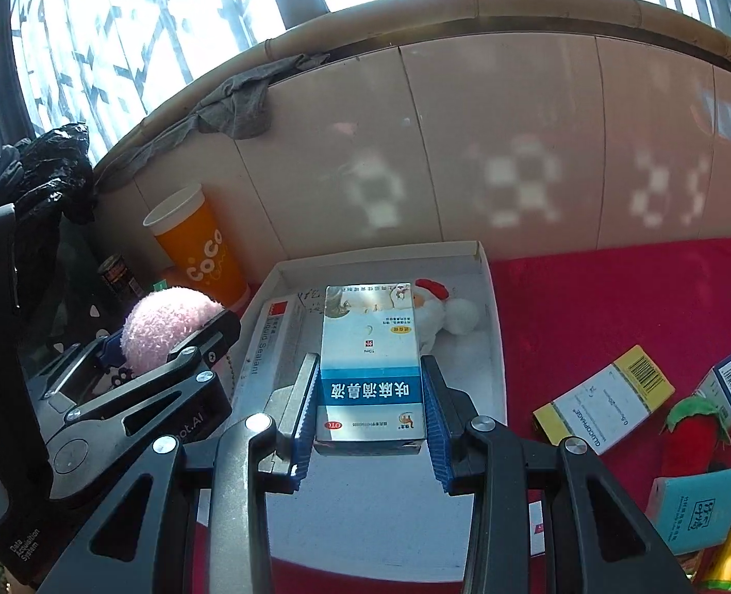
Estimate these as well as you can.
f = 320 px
**Tell me the distance between the spot at pixel (564, 167) and the red cloth near (605, 303).**
It's about 14.7 cm.

**In this photo, does the spot at pixel (185, 356) lie less than 7 cm from the point the shot was taken from?**
no

**please estimate depth for the red cloth near (605, 303)**
About 25.4 cm from the camera.

**Tell me whether the spot at pixel (352, 48) is closer to the camera than the spot at pixel (212, 251).**
yes

**Tell me the distance from the viewpoint to the spot at pixel (564, 167).**
About 26.3 cm.

**What margin of depth does the spot at pixel (209, 185) have over the spot at pixel (248, 439)?**
27.5 cm, approximately.

**Looking at this photo, what's the depth of the spot at pixel (491, 369)?**
Around 24.5 cm.

**Using depth, how far is the spot at pixel (212, 251) from the spot at pixel (352, 48)?**
28.1 cm or so.

